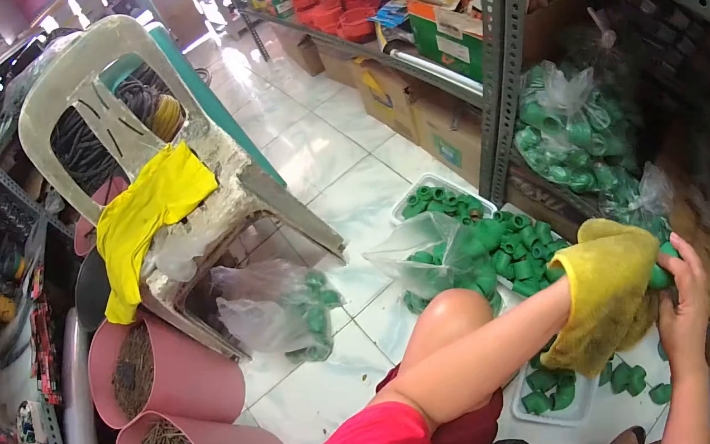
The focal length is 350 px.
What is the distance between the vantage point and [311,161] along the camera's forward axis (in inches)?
51.91

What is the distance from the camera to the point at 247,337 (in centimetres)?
67.7

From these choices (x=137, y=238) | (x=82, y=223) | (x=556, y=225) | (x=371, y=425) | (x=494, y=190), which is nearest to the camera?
(x=371, y=425)

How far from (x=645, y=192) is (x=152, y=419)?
1.13 metres

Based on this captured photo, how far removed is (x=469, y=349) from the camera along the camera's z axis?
0.31m

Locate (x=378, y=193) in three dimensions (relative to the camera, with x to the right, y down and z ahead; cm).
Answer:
(7.6, -9.5, 112.7)

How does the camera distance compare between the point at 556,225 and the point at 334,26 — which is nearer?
the point at 556,225

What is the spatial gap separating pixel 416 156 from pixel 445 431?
0.93 m

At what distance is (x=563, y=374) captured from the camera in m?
0.65

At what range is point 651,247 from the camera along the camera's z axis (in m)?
0.26

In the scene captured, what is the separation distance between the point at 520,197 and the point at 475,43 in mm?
405

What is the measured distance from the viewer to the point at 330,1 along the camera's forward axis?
940 millimetres

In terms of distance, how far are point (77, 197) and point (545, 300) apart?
0.94 metres

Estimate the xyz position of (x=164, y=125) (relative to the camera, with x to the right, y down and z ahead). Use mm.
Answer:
(-883, -442, 1368)

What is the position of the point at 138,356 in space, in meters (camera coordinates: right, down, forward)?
(-0.568, 0.338, 0.710)

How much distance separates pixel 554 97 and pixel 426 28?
1.179 ft

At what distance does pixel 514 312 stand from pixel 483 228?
512 millimetres

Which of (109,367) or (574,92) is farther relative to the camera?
(109,367)

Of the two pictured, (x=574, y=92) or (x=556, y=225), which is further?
(x=556, y=225)

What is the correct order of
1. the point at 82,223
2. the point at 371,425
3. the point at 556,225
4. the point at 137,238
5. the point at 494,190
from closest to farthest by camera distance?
the point at 371,425 < the point at 137,238 < the point at 556,225 < the point at 494,190 < the point at 82,223

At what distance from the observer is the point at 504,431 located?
0.62 m

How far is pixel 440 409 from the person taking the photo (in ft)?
1.02

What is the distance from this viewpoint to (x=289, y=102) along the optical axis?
1670mm
